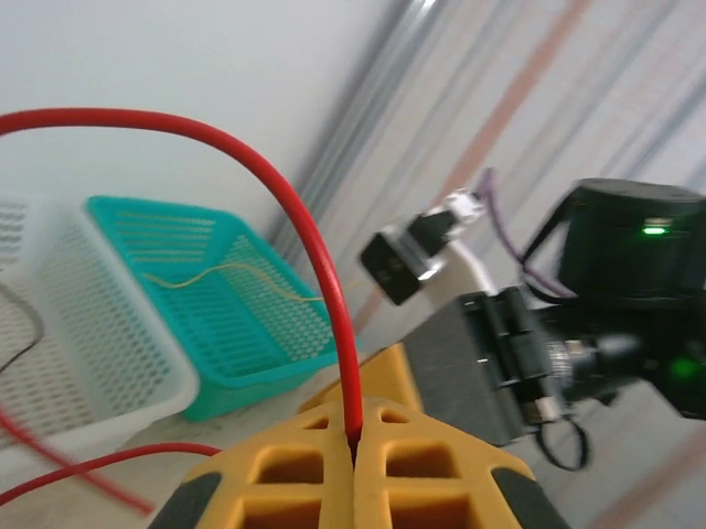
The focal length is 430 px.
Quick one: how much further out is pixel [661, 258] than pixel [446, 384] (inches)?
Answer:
1.7 inches
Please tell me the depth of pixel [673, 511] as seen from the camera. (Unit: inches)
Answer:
24.0 inches
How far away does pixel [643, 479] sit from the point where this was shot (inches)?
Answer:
24.7 inches
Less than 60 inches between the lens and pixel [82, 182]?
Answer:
yes
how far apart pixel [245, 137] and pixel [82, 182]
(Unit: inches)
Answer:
11.4 inches
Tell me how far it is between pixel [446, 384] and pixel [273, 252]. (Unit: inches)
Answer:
22.4 inches
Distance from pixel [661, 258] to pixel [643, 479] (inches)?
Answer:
23.6 inches
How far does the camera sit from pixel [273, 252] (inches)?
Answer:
27.9 inches
